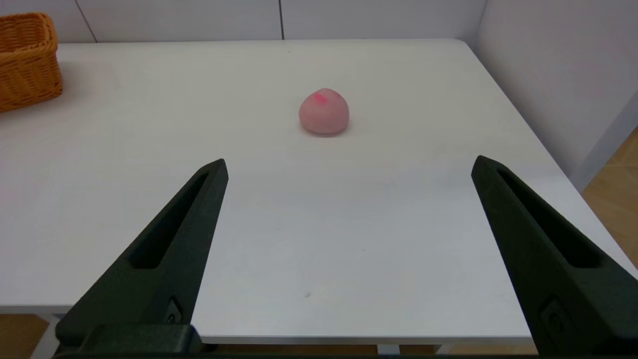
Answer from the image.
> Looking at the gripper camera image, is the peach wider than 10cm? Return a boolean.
False
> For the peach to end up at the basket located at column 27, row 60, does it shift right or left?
Left
